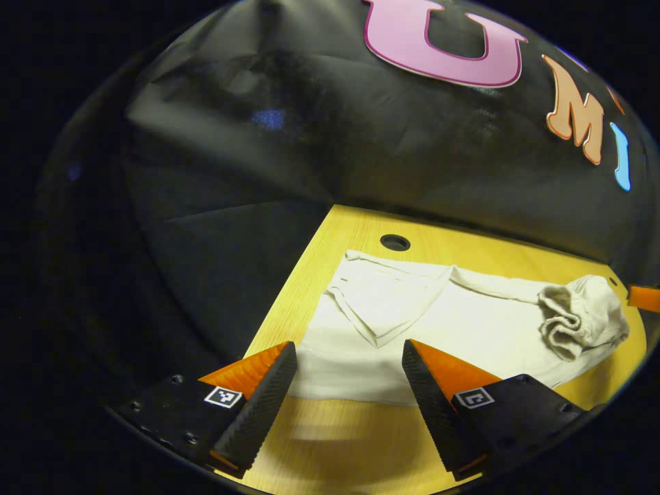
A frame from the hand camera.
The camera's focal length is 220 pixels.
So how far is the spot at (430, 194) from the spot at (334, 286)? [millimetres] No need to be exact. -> ~283 mm
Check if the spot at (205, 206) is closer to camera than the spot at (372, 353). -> Nope
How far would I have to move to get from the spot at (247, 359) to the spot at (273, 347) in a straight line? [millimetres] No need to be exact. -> ~26 mm
